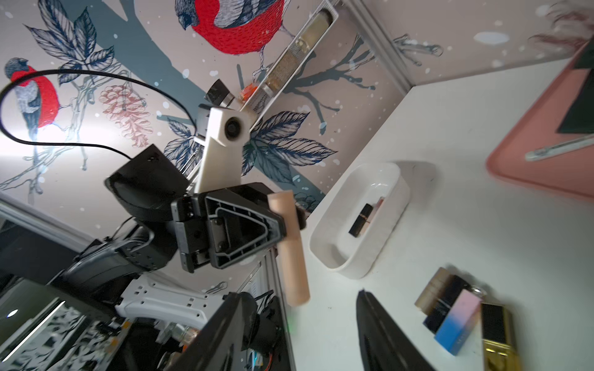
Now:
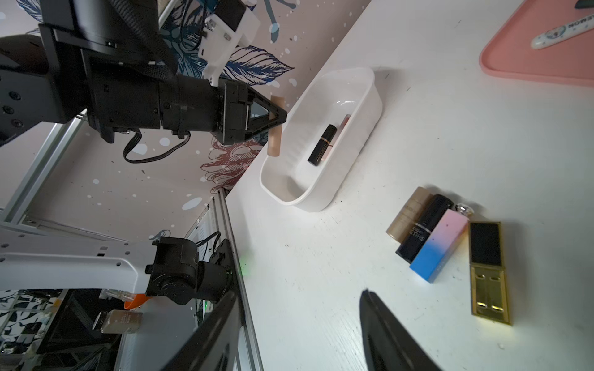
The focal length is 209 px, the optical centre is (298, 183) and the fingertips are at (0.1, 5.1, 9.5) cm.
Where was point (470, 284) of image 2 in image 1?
[483, 359]
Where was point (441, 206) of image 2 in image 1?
[458, 286]
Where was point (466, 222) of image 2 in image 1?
[478, 303]
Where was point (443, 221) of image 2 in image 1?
[460, 300]
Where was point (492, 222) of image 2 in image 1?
[499, 305]
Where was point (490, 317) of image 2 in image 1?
out of view
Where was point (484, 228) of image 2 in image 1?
[493, 309]
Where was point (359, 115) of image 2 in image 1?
[389, 200]
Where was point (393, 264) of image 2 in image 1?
[420, 334]
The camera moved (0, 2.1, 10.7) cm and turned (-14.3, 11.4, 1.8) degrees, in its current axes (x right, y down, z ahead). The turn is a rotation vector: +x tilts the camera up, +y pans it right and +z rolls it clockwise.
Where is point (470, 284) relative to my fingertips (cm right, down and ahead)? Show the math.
Match in image 1: (483, 359)
Lens distortion: small
With the camera's turn undone = (483, 359) rotated by (14.3, -11.4, -1.8) degrees = (404, 265)
Shift in x = 404 - 470 = -66 px
Pixels from centre = 404 - 298 = 106 px
Depth = (focal length * move right - pixels from centre * move ahead) / shift = (209 * 0 - 106 * 10.7) / (-66) = (0 - 1134.2) / (-66) = -1134.2 / (-66) = 17.2 cm
Right of the camera ≈ 14.2 cm
Down from the camera ≈ 7.8 cm
From the fingertips = (right, down, depth) - fingertips = (14.2, 7.8, 17.2) - (0.1, 5.1, 9.5) = (14.1, 2.7, 7.7) cm
Would closing now pinch that exact spot? no
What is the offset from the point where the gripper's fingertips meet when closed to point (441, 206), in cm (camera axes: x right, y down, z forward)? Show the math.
Match in image 1: (458, 286)
Lens distortion: small
With the camera's turn undone = (458, 286) rotated by (14.3, -11.4, -1.8) degrees = (393, 216)
Shift in x = 393 - 441 = -48 px
Pixels from centre = 393 - 298 = 95 px
Depth = (focal length * move right - pixels from centre * move ahead) / shift = (209 * 0 - 95 * 10.7) / (-48) = (0 - 1016.5) / (-48) = -1016.5 / (-48) = 21.2 cm
Right of the camera = (x - centre x) * depth / focal length = (441 - 298) * 21.2 / 209 = 14.5 cm
Down from the camera = (y - centre y) * depth / focal length = (206 - 183) * 21.2 / 209 = 2.3 cm
From the fingertips = (right, down, depth) - fingertips = (14.5, 2.3, 21.2) - (0.1, 5.1, 9.5) = (14.4, -2.8, 11.7) cm
Would closing now pinch that exact spot? no
